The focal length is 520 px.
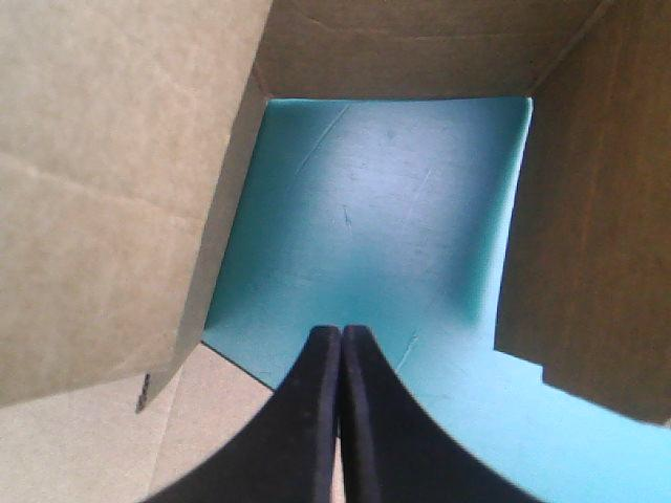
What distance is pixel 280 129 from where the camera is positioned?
21.0 centimetres

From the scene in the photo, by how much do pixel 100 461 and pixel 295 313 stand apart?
9.6 centimetres

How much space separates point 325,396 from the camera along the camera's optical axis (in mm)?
87

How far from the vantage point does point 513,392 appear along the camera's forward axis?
0.647 ft

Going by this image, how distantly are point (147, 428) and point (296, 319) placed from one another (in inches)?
2.84

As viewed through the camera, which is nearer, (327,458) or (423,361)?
(327,458)

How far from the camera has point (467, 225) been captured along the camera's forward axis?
0.20 metres

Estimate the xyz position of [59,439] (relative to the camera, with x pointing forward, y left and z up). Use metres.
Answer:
(0.207, 0.109, -0.084)

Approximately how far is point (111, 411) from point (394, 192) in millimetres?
141

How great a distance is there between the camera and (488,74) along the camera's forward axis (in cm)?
18.5

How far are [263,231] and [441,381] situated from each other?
0.297 ft

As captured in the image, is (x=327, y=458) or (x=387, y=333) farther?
(x=387, y=333)

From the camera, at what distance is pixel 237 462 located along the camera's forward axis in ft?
0.22

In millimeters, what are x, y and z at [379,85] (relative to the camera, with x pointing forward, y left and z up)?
(196, -17, 54)

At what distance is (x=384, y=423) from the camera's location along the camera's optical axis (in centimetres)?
7.9

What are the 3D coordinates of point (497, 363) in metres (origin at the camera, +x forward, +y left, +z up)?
(0.197, -0.062, -0.051)

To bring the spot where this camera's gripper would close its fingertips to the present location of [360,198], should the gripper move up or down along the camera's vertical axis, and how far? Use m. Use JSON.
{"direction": "up", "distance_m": 0.044}

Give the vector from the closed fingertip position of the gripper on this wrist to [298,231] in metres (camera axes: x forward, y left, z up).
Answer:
(0.085, 0.016, 0.031)

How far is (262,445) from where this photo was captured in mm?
72

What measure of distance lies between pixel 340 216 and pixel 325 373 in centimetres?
11.6

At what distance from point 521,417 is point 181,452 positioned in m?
0.13

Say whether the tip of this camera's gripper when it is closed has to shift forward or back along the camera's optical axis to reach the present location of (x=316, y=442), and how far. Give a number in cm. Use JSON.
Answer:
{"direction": "back", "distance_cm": 4.9}

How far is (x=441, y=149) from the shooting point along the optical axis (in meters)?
0.20

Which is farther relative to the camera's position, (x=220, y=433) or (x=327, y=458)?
(x=220, y=433)

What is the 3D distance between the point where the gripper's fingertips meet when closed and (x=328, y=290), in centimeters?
8.2
